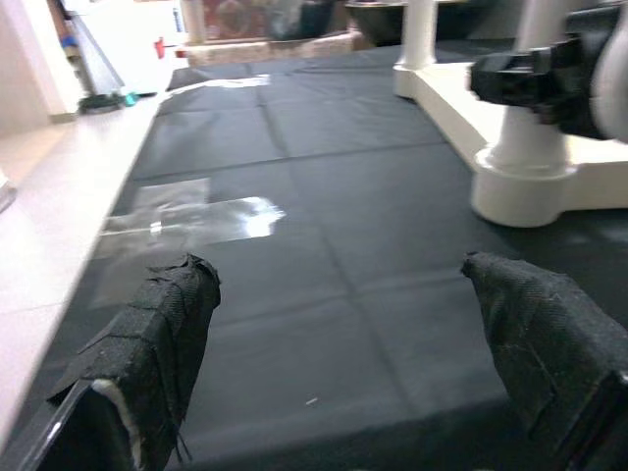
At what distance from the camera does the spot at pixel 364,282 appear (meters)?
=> 0.219 m
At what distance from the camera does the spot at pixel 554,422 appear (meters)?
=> 0.068 m
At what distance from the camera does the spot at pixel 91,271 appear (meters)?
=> 0.241 m
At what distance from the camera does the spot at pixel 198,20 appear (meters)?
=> 1.105 m
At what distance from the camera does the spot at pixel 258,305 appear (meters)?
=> 0.208 m
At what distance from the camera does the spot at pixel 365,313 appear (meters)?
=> 0.199 m
